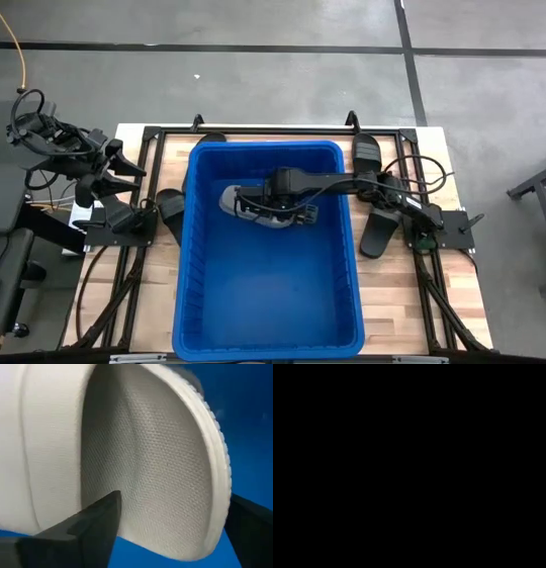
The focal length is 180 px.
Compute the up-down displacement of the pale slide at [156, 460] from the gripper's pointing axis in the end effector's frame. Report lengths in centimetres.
2.5 cm up

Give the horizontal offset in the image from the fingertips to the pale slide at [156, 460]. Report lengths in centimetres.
0.7 cm to the left

